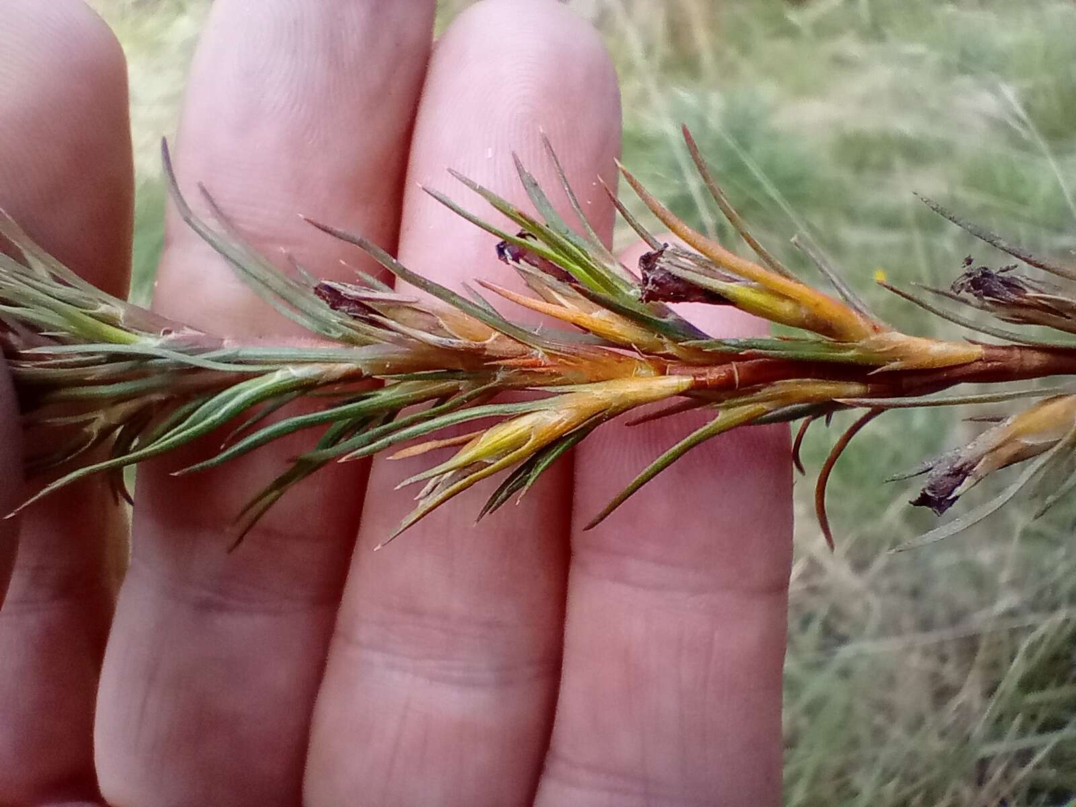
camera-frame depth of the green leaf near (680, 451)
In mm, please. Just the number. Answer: 92
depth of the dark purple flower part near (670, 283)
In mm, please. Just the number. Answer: 88
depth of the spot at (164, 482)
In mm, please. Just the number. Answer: 119
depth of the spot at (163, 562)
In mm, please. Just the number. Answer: 123
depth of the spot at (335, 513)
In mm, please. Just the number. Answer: 124
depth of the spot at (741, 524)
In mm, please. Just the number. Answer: 116
